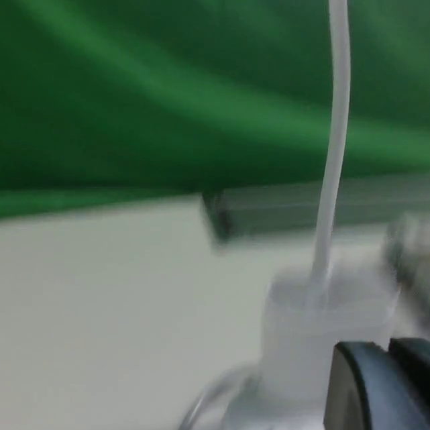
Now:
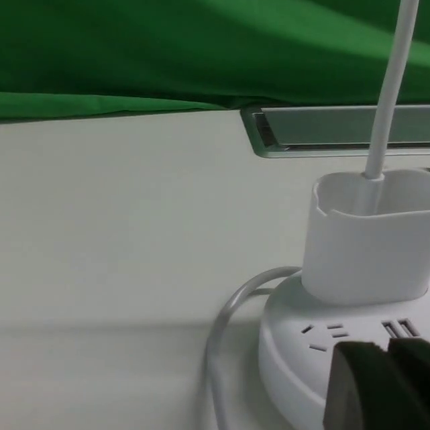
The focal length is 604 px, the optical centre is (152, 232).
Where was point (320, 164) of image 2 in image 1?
[277, 251]
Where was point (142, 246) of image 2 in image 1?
[109, 347]
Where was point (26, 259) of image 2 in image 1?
out of view
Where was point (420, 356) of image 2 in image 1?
on the gripper
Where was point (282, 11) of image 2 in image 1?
[231, 105]
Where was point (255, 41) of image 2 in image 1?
[209, 134]
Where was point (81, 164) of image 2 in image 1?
[48, 263]
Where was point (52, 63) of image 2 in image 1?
[17, 164]
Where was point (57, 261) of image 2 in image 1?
[25, 368]
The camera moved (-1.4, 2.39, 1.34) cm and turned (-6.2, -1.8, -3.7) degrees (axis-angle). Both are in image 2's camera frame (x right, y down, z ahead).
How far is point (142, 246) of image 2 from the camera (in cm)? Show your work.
In image 1: (109, 347)
Lens distortion: small
Without the rotation = (109, 347) rotated by (6.2, 1.8, 3.7) degrees = (123, 278)
Parallax in y = 278 − 246 = 32 px
Pixels from centre = 278 − 232 = 46 px
Depth = (focal length × move down − pixels from centre × move ahead) ÷ parallax = (604 × 2.39 − 46 × 1.34) ÷ 32 = (1443.56 − 61.64) ÷ 32 = 1381.92 ÷ 32 = 43.2 cm
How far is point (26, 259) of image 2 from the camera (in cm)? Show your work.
In image 1: out of view, so can't triangulate
Estimated depth ≈ 43.3 cm
